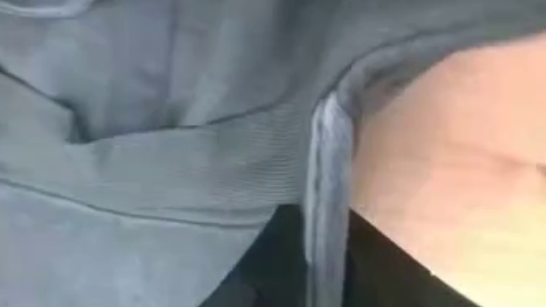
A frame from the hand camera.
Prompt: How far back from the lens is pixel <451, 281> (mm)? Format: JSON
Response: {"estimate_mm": 147}

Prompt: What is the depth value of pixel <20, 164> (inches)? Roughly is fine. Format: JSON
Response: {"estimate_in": 6}

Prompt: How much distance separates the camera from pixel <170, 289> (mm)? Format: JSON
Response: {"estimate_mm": 154}

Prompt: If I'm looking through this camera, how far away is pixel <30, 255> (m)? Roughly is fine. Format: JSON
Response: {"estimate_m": 0.16}

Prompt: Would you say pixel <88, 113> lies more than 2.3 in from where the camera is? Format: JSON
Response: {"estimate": true}

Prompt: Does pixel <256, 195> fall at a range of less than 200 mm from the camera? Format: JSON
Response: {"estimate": true}

